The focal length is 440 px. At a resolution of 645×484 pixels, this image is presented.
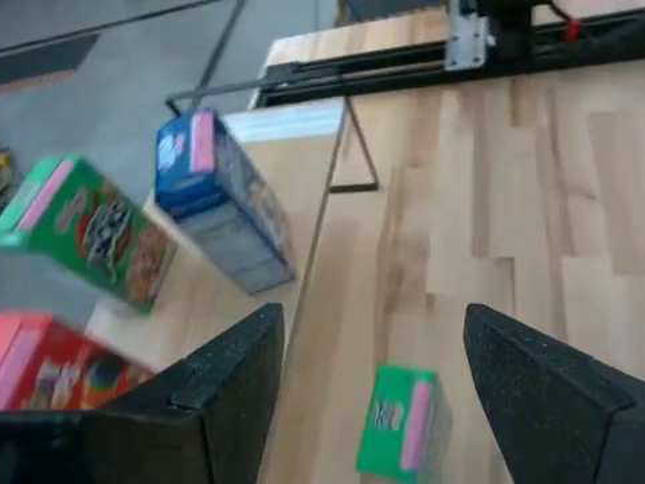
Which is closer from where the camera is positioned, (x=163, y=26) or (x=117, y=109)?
(x=117, y=109)

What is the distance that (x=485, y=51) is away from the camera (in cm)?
57.8

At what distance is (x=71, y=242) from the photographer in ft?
0.98

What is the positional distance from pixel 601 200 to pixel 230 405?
0.49m

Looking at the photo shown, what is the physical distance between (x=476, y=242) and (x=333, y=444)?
0.823ft

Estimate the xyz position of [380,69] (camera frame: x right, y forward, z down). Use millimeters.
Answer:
(89, 657, -261)

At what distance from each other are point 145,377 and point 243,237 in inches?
4.58

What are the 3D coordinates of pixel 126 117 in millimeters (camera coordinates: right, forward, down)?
(-1100, 2483, -701)

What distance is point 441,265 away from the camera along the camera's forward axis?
1.517 feet

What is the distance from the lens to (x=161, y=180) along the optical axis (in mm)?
253

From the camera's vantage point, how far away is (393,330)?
0.44 m

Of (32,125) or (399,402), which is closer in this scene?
(399,402)

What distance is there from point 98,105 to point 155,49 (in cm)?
52.0

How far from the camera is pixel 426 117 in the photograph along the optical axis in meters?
0.58

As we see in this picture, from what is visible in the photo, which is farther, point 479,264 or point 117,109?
point 117,109

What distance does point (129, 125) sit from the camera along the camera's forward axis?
243.2cm

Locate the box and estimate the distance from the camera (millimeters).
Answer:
(395,422), 279 millimeters

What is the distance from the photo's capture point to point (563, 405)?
0.07 metres
